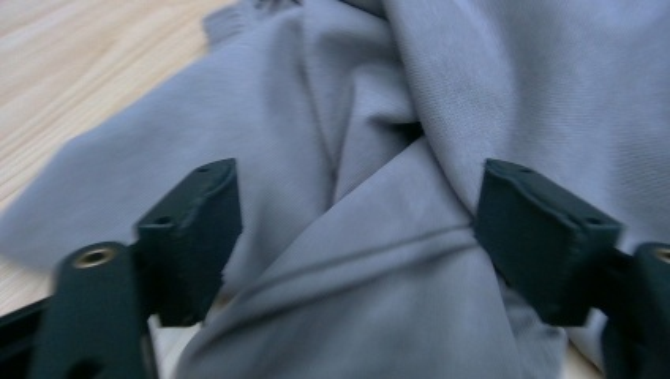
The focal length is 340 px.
Given the surface at 26,277 and the surface at 43,123, return the one closer to the camera.
I'd say the surface at 26,277.
Which sits in front relative to the camera, the surface at 122,108 or the surface at 154,242?
The surface at 154,242 is in front.
Distance from camera to the surface at 165,239: does it exceed 2.8 cm? Answer yes or no.
yes
Work out how far the surface at 124,56 is from the camera's viewpoint.
Looks like 20.0 cm.
At what distance from the camera does the surface at 141,24 appear?
Somewhere near 21.5 cm.
how far is the surface at 122,108 from the surface at 154,242 in real life
Around 14.4 cm, point to point.
